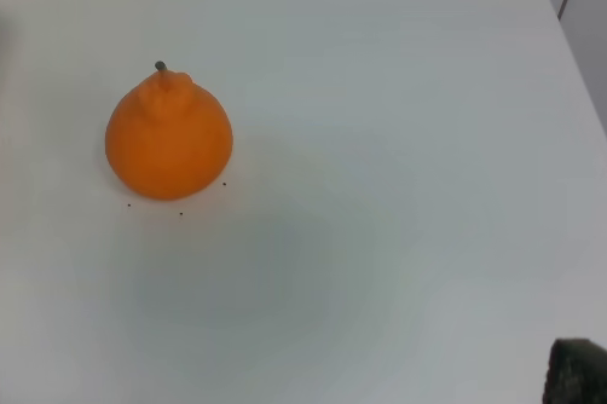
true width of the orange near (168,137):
77 mm
